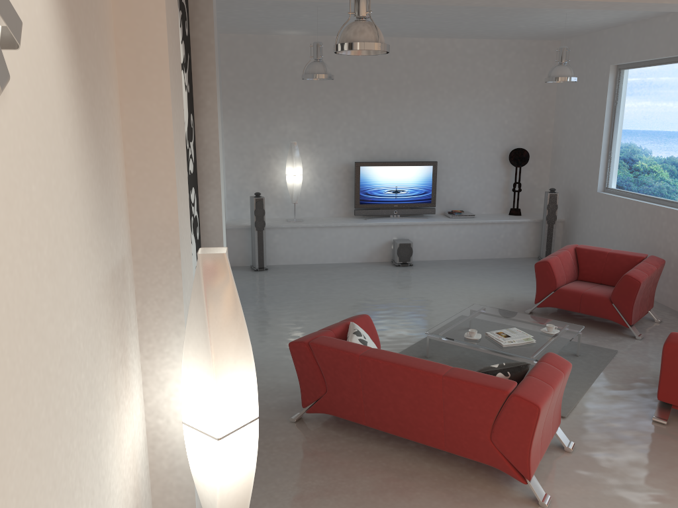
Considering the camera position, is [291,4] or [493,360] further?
[291,4]

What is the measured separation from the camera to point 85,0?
1.90 metres

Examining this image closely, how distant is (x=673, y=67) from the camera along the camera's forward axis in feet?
23.7

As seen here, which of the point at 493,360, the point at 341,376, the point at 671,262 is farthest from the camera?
the point at 671,262

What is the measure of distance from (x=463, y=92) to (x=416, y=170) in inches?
59.2

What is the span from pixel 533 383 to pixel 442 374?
54cm

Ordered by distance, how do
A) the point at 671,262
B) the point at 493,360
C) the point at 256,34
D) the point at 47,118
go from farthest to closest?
the point at 256,34, the point at 671,262, the point at 493,360, the point at 47,118

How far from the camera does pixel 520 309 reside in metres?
7.15

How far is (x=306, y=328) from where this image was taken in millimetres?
6493

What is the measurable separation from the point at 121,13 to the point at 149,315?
1.23 metres

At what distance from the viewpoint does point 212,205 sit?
524 cm

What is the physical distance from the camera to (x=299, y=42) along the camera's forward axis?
9100 millimetres

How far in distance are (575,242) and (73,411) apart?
8942 millimetres

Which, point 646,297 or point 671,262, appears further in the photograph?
point 671,262

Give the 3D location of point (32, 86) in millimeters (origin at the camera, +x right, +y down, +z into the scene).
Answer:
(-748, -407, 1431)

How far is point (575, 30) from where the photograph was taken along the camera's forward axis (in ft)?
27.7

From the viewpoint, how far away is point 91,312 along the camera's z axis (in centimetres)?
187

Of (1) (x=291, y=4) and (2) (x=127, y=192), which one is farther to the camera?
(1) (x=291, y=4)

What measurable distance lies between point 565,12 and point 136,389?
22.1 ft

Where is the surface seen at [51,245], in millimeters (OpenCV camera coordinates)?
(-751, -23, 1536)

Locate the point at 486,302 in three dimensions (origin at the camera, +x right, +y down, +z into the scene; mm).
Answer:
(1866, 614, 7404)

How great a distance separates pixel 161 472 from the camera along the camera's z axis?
2723 millimetres

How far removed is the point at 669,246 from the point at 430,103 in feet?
13.9
